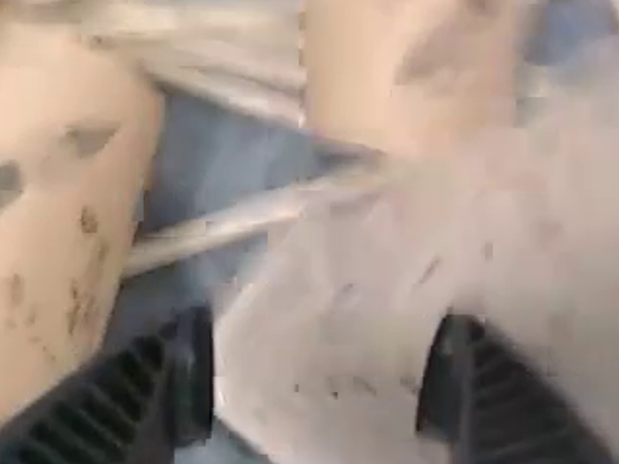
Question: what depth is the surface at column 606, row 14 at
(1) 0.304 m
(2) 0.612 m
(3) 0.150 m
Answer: 1

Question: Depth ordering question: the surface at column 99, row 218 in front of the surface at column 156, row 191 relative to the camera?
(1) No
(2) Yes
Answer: 2

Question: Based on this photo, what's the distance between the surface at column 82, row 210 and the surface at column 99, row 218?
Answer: 0.006 m

